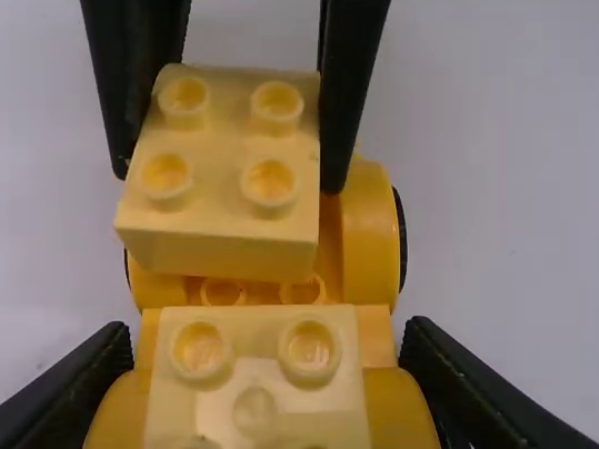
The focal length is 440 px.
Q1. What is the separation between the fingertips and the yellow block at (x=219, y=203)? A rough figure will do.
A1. 4 cm

